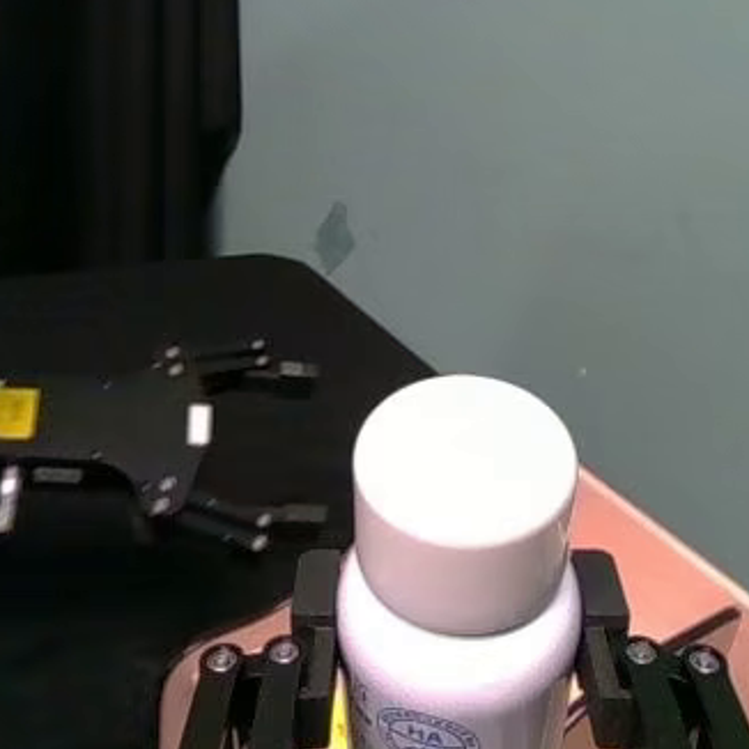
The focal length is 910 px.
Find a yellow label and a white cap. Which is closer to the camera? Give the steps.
Yellow label: pixel (10, 410), depth ~ 37.0 cm
White cap: pixel (462, 458), depth ~ 13.3 cm
Compare the depths: 13.3 < 37.0
Closer to the camera: white cap
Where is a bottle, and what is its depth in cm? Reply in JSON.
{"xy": [458, 589], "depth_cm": 12.7}
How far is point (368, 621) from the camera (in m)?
0.140
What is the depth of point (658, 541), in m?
0.367
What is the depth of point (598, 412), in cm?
62.0
